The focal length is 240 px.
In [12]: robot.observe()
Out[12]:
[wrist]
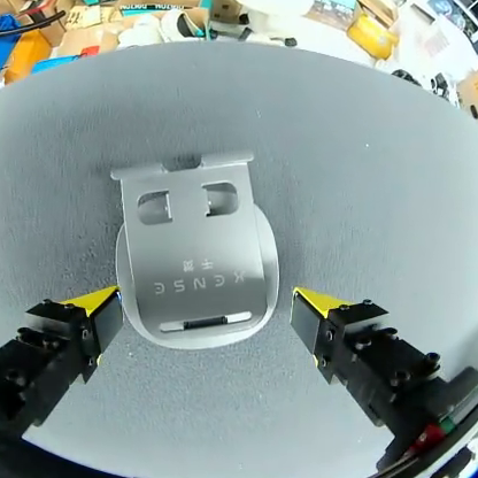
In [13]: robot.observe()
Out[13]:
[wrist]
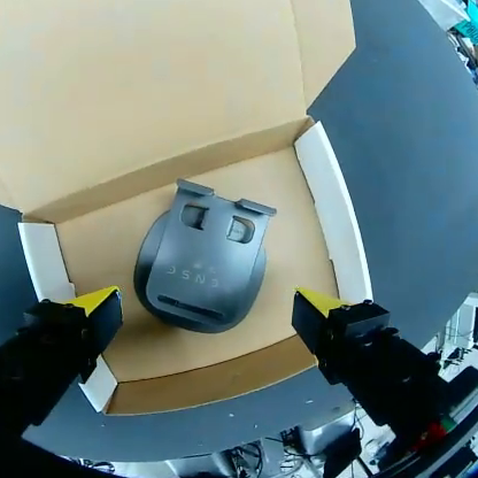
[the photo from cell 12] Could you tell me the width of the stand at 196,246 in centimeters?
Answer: Around 8.4 cm, I'd say.
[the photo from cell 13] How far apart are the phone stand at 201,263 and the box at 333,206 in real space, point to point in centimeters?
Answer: About 8.6 cm, straight-line.
